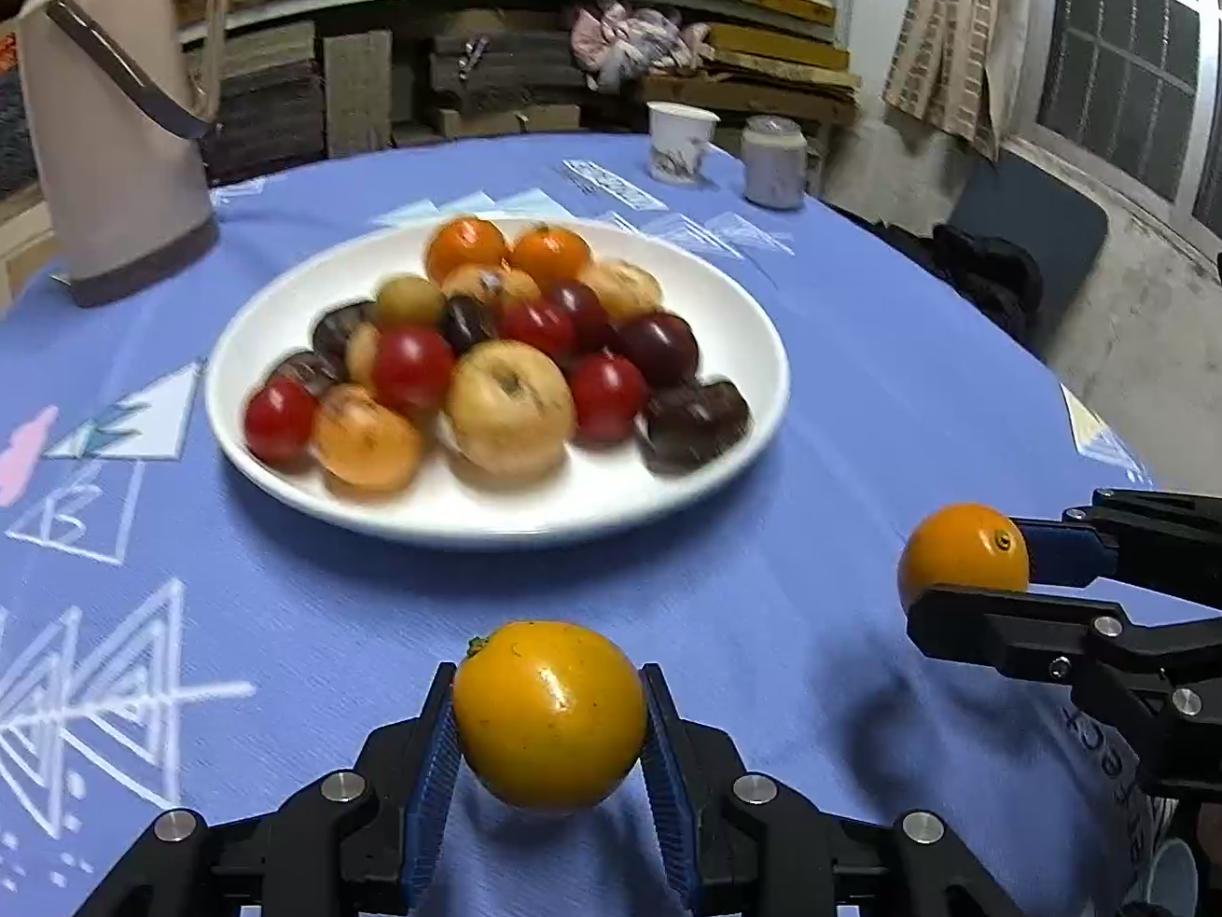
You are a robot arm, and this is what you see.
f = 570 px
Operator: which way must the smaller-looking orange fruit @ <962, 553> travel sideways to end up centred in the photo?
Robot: Left.
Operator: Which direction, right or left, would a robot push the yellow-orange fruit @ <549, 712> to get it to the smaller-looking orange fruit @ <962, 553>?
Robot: Right.
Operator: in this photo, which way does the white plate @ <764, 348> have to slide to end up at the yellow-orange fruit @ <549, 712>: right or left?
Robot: Left.
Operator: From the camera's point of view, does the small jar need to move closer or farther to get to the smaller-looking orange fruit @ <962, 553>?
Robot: Closer.
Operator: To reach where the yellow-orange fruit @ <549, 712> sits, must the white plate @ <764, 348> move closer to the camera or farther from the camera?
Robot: Closer.
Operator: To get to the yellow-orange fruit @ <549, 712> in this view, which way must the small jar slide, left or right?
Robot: Left.
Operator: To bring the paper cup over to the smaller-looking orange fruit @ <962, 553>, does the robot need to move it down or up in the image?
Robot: Down.
